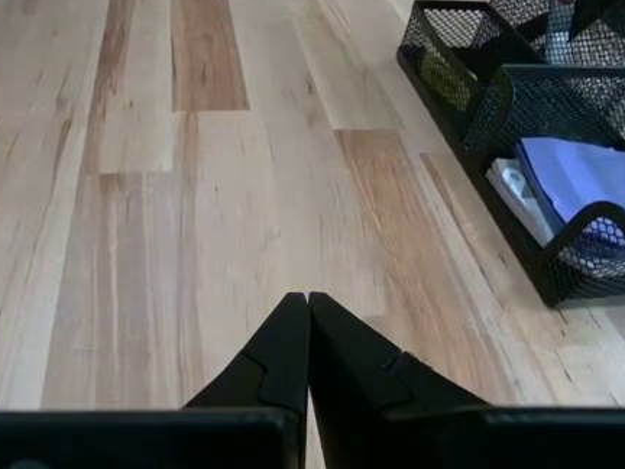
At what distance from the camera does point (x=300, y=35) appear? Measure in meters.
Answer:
Maybe 0.335 m.
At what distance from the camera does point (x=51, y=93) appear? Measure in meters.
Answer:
Maybe 0.249 m.
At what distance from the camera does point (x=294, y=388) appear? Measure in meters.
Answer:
Maybe 0.063 m.
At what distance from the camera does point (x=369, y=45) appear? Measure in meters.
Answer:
Maybe 0.341 m.
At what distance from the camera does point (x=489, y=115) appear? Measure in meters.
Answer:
Maybe 0.244 m.
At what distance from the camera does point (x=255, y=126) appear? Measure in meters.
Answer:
Maybe 0.260 m.
